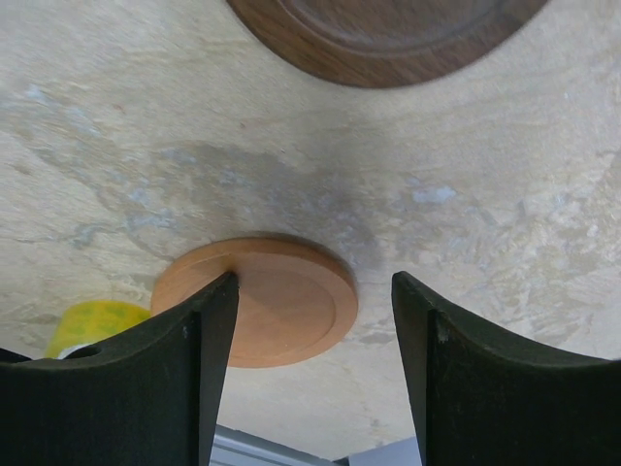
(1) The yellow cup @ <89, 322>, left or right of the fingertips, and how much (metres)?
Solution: left by 0.09
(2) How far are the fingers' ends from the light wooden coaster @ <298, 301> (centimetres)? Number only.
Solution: 2
